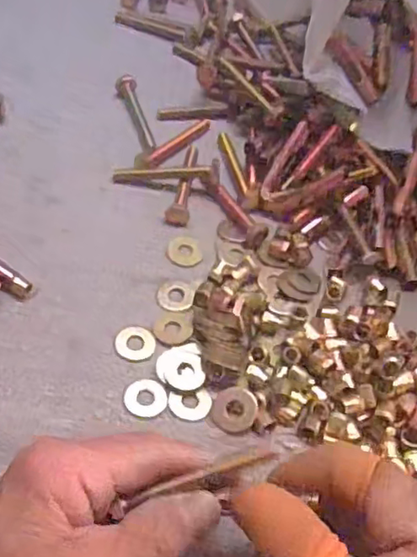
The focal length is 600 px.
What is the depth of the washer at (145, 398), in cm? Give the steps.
Edge pixels: (122, 398), (168, 398)
Actual size ~ 2.2 cm
Apparent size = 168 - 122 = 46 px
Depth = focal length * actual size / apparent size = 600 * 2.2 / 46 = 28.7 cm
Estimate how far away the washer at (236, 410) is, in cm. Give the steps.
Edge pixels: (210, 411), (258, 411)
Actual size ~ 2.3 cm
Apparent size = 258 - 210 = 48 px
Depth = focal length * actual size / apparent size = 600 * 2.3 / 48 = 28.8 cm
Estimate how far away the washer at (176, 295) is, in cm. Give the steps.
Edge pixels: (155, 296), (194, 296)
Actual size ~ 2.0 cm
Apparent size = 194 - 155 = 39 px
Depth = focal length * actual size / apparent size = 600 * 2.0 / 39 = 30.8 cm
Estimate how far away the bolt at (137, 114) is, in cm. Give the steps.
Edge pixels: (122, 75), (147, 153)
Actual size ~ 5.4 cm
Apparent size = sqrt((147 - 122)**2 + (153 - 75)**2) = 82 px
Depth = focal length * actual size / apparent size = 600 * 5.4 / 82 = 39.5 cm
